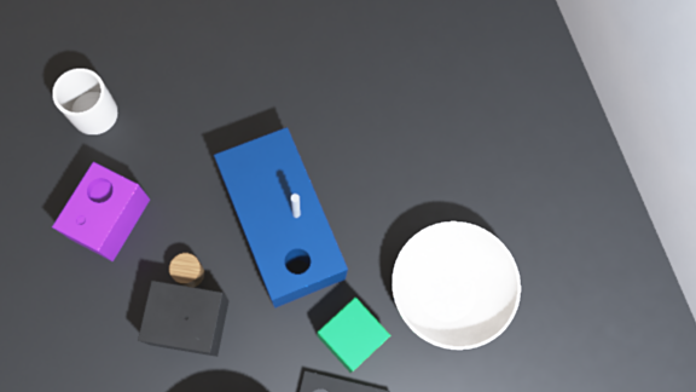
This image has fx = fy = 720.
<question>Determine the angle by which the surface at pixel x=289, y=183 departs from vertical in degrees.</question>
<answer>90 deg</answer>
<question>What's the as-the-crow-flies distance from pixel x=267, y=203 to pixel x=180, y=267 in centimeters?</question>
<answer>12.8 cm</answer>
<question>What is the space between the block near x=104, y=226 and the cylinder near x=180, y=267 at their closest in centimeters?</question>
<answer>7.2 cm</answer>
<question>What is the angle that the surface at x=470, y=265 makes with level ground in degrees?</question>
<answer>41 deg</answer>
